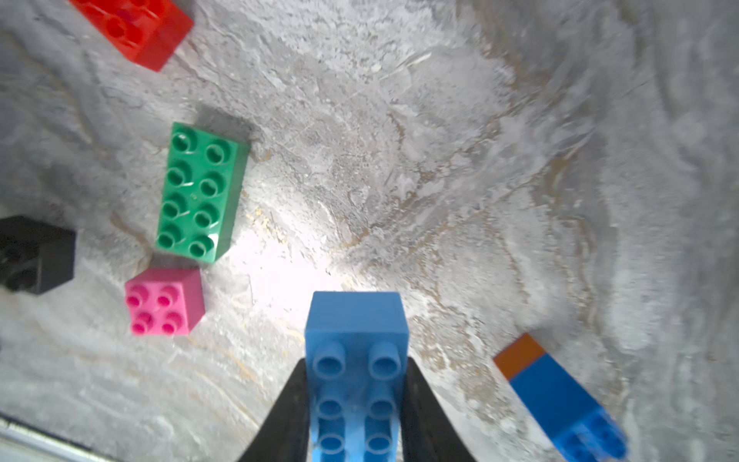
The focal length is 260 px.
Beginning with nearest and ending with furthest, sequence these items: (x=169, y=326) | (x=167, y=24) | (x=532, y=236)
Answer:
(x=167, y=24) < (x=169, y=326) < (x=532, y=236)

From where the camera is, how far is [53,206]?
0.147 m

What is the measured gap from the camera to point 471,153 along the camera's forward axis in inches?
6.28

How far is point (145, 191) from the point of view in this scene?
0.149m

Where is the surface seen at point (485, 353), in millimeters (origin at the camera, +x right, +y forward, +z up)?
(96, 196, -90)

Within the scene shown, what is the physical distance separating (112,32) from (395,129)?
0.139 m

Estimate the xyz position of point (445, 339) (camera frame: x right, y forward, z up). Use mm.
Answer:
(63, 189, -77)

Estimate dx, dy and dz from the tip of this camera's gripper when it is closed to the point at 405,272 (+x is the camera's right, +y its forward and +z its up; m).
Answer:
(0.031, 0.079, 0.022)

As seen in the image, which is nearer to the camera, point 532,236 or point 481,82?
point 481,82

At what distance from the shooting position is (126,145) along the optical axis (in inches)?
5.62

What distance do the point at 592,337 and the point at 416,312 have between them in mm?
144

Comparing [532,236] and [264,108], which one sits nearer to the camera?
[264,108]

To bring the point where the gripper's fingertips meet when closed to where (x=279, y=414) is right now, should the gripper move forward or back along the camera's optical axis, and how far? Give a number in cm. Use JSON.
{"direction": "back", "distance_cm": 2.8}

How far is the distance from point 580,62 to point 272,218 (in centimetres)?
20.3

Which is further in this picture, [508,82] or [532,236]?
[532,236]

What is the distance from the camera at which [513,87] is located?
15.3 centimetres

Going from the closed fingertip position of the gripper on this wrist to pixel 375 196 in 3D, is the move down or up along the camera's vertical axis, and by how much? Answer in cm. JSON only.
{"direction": "up", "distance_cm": 6.8}

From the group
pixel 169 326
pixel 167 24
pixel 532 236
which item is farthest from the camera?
pixel 532 236

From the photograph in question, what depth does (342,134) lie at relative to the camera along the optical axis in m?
0.151

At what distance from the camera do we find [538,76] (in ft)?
0.500

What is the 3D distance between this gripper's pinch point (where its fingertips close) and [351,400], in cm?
1.4

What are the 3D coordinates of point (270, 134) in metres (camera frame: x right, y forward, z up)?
(-0.051, 0.148, 0.049)

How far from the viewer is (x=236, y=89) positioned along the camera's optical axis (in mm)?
141

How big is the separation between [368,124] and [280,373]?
168 mm

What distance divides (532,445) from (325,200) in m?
0.263

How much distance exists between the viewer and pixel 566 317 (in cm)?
19.3

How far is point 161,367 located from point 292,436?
6.54 inches
